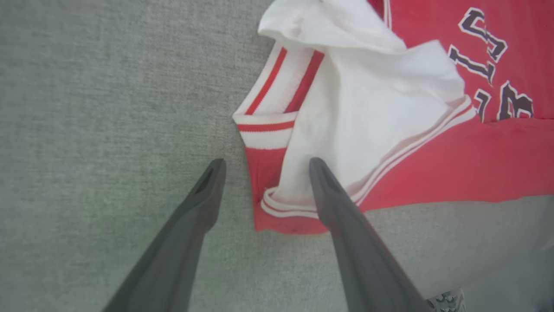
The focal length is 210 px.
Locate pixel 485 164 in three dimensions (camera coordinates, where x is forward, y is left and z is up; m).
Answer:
(0.180, -0.186, -0.014)

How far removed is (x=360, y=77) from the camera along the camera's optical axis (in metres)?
0.115

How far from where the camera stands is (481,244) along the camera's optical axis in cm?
20.4

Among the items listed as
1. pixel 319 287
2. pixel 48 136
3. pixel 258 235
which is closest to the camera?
pixel 48 136

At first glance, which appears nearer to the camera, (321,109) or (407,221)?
(321,109)

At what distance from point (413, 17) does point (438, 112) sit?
0.229 feet

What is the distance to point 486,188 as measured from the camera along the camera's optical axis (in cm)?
18.8

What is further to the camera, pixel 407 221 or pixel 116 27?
pixel 407 221

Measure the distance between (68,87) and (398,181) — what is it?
195 mm

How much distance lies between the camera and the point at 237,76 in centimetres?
11.1

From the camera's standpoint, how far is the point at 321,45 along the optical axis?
10.6 cm

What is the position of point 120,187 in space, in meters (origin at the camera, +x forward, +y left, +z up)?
(0.097, 0.071, -0.018)

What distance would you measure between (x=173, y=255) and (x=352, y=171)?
0.095m

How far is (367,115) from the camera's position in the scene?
0.391 feet

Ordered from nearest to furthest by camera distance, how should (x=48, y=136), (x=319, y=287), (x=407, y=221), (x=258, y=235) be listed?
(x=48, y=136)
(x=258, y=235)
(x=319, y=287)
(x=407, y=221)

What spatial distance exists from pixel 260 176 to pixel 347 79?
0.225 feet

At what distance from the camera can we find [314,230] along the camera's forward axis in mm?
129

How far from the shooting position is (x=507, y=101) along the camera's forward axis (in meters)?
0.186

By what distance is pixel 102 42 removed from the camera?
92mm

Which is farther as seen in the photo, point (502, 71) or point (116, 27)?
point (502, 71)

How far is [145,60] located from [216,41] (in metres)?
0.034

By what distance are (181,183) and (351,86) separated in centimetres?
10.0

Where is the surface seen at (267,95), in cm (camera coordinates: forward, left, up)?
(11.3, 0.4, 2.8)
